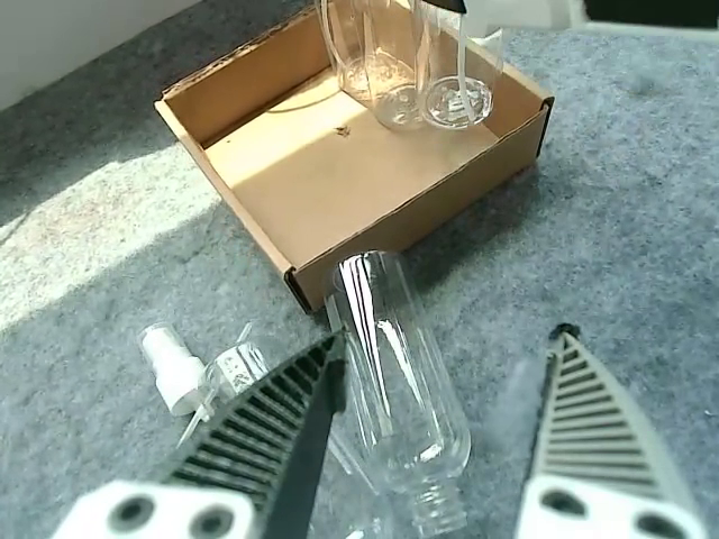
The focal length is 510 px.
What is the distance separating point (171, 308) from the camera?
263 millimetres

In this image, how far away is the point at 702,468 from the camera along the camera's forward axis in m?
0.190

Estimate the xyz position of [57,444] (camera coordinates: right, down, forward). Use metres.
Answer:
(-0.140, 0.081, 0.237)

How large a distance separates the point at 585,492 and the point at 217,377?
194 mm

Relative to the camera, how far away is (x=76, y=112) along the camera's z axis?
35.7cm

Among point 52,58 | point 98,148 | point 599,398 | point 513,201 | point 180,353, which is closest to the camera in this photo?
point 599,398

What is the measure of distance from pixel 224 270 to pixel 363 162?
0.098 meters

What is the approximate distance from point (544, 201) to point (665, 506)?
0.204 meters

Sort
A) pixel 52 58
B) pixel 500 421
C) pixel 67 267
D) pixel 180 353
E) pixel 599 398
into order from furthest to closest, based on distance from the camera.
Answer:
pixel 52 58
pixel 67 267
pixel 180 353
pixel 500 421
pixel 599 398

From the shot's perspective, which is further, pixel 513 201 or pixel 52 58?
pixel 52 58

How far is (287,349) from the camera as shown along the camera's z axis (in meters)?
0.241

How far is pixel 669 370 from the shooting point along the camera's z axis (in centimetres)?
20.9

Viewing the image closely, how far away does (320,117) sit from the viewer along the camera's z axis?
1.023 ft

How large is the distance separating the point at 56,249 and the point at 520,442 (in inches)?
10.67

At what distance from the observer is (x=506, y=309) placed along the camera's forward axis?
0.233 metres

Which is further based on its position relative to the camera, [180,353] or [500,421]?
[180,353]

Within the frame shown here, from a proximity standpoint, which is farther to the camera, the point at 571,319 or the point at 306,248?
the point at 306,248

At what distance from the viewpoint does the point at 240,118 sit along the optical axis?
32.2 cm

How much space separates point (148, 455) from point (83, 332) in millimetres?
80

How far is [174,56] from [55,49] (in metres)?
0.086

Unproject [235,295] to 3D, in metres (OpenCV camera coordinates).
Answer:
(-0.064, 0.014, 0.261)

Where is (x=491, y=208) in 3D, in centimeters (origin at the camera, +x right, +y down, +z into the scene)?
(6.8, -3.1, 26.1)

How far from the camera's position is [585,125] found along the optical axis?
0.277 metres
